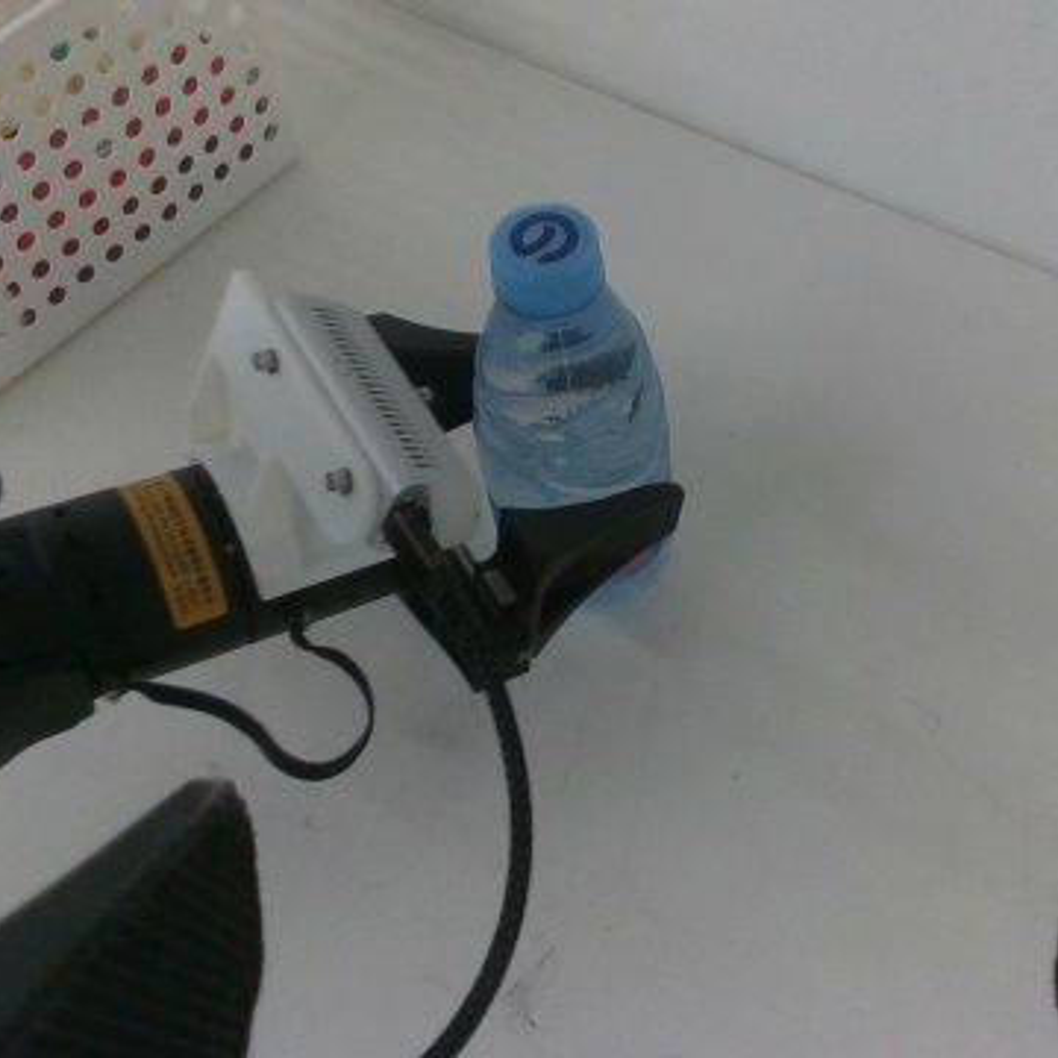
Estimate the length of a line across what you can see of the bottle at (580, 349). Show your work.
Real span ≈ 5.2 cm
Opposite edges: (477, 367), (645, 339)
Span in pixels = √((645 - 477)² + (367 - 339)²) = 170 px
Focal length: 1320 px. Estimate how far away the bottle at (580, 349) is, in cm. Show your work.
Distance = focal length · real span / span in pixels = 1320 · 5.2 / 170 = 40.4 cm
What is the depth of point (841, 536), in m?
0.501
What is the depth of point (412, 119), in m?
0.648
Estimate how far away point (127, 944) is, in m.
0.090
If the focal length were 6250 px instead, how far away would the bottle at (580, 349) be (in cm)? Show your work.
Distance = focal length · real span / span in pixels = 6250 · 5.2 / 170 = 191.2 cm
